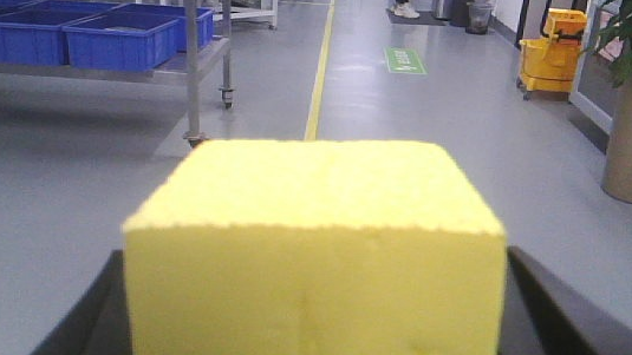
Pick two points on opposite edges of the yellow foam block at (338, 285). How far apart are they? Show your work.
True span ≈ 5.0 cm
Endpoints: (125, 285), (505, 285)
Span in the image = 505 - 125 = 380 px
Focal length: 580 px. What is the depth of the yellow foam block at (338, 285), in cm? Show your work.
Distance = focal length × true span / span in the image = 580 × 5.0 / 380 = 7.6 cm
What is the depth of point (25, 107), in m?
2.98
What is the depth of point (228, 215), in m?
0.07
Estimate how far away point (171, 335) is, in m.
0.08
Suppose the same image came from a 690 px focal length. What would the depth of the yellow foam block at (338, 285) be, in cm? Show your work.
Distance = focal length × true span / span in the image = 690 × 5.0 / 380 = 9.1 cm
